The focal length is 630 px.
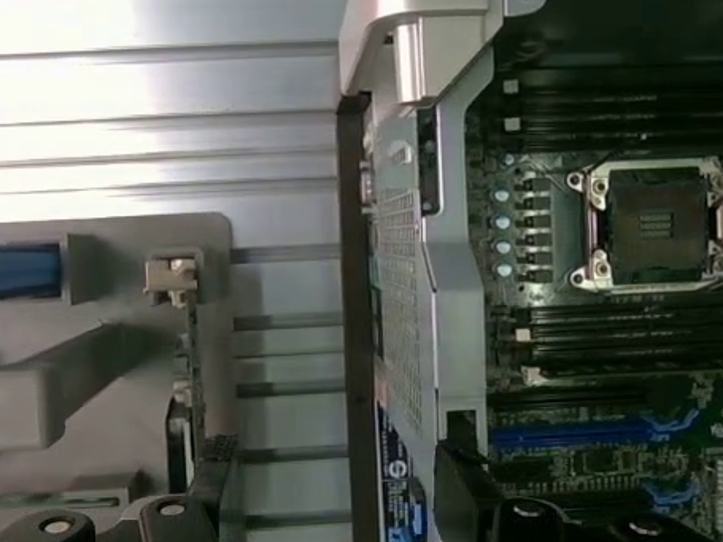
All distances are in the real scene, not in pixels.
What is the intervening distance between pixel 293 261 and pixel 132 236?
9.3 cm

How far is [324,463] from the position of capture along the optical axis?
0.373m

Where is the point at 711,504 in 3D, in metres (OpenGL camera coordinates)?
(0.203, -0.136, -0.381)

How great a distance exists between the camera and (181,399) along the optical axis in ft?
0.949

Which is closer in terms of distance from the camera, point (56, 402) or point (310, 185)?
point (56, 402)

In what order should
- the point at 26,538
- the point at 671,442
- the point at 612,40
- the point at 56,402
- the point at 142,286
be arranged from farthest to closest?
the point at 671,442 > the point at 142,286 > the point at 612,40 > the point at 56,402 > the point at 26,538

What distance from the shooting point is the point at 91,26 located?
0.344 m

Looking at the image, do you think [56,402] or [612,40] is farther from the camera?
[612,40]

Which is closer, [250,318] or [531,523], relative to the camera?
[531,523]

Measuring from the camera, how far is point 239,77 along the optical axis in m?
0.356

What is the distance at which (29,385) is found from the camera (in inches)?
8.33

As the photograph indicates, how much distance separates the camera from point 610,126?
0.361 meters

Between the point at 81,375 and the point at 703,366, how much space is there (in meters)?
0.331

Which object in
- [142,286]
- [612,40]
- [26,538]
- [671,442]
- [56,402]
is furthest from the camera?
[671,442]

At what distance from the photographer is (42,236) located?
1.125 feet

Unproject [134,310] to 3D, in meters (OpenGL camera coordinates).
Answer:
(-0.131, -0.023, -0.351)

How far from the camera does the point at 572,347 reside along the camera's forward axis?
1.197 feet

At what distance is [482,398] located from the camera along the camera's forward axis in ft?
0.679

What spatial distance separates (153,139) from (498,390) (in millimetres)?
245

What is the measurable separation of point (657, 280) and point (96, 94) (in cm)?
33.9

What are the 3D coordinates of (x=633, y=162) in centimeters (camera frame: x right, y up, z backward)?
(15.3, 6.1, -36.5)

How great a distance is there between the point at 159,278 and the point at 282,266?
0.135 metres

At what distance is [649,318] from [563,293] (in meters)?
0.052
